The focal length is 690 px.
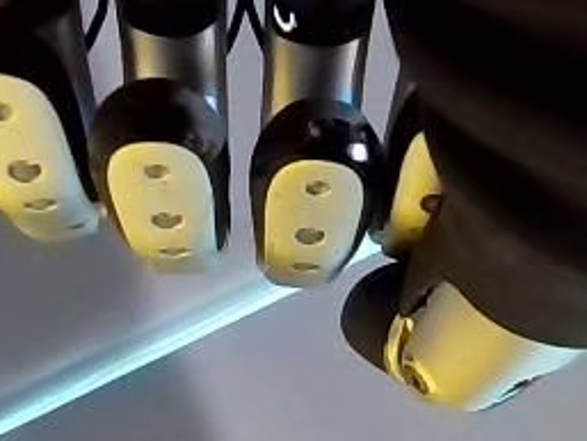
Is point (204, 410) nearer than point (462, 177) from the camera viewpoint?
No

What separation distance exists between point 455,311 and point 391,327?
1.9 centimetres

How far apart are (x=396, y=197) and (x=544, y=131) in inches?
1.76

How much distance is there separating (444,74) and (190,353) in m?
0.716

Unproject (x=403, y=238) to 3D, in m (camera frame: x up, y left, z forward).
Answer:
(-0.003, -0.018, 0.110)

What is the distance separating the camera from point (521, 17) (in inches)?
2.48

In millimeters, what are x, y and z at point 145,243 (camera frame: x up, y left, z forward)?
(-4, 27, 125)

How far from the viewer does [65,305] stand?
0.715 metres

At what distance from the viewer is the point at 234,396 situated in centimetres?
76.6

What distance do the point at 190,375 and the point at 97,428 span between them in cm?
11.1

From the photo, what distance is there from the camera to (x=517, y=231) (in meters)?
0.073

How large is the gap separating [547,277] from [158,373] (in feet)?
2.349

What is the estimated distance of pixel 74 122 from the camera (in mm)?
116

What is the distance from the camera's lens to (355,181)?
10.9 centimetres

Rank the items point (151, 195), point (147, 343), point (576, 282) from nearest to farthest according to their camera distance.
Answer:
1. point (576, 282)
2. point (151, 195)
3. point (147, 343)

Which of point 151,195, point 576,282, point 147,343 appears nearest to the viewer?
point 576,282

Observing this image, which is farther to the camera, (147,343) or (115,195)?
(147,343)

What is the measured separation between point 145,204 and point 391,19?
0.058 m

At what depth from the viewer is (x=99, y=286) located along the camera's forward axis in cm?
73.2

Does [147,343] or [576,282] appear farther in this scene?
[147,343]

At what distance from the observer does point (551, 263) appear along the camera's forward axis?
0.072 meters

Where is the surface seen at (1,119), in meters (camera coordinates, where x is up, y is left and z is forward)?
(0.014, 0.042, 0.103)

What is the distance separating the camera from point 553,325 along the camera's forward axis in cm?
8.2
